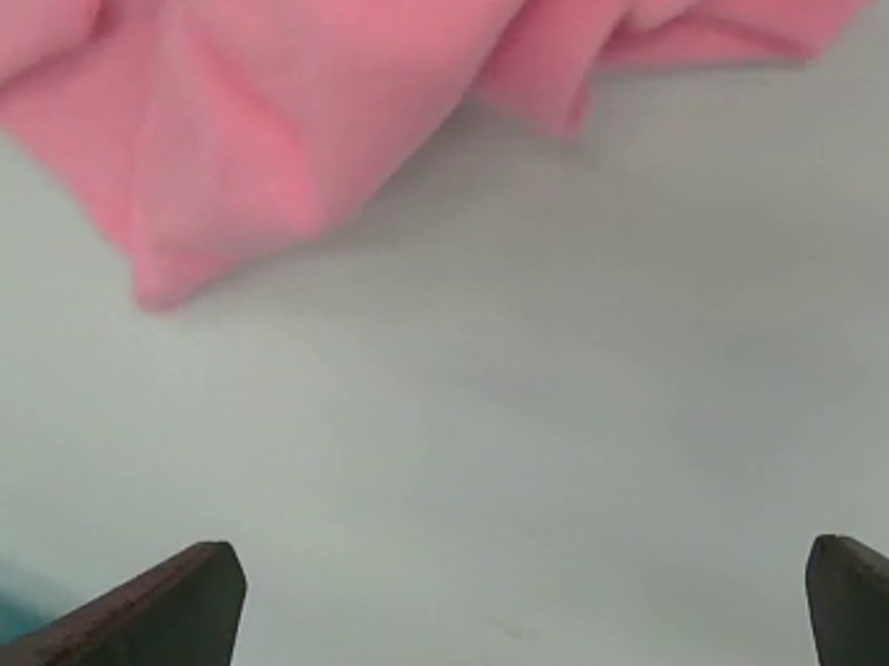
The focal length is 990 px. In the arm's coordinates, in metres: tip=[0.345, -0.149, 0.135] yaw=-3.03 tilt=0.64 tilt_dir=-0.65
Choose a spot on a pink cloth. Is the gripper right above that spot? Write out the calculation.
Pink cloth: at (345, 13)
Spot straight below the gripper: (761, 328)
Error right in the image ≈ -0.059 m
Error up in the image ≈ 0.074 m
Image right, in the arm's axes = (cos(yaw), sin(yaw)) = (cos(-3.03), sin(-3.03)) = (-0.994, -0.111)
Image up, in the arm's axes = (-sin(yaw), cos(yaw)) = (0.111, -0.994)
Move = error right × image right + error up × image up = -0.059 × (-0.994, -0.111) + 0.074 × (0.111, -0.994) = (0.067, -0.067) m
Goal = tip + move = (0.345, -0.149) + (0.067, -0.067) = (0.412, -0.216) m
Distance to move = √(0.067² + (-0.067)²) = 0.095 m
Lined up (within 0.02 m)? 0.095 ≥ 0.02, so no
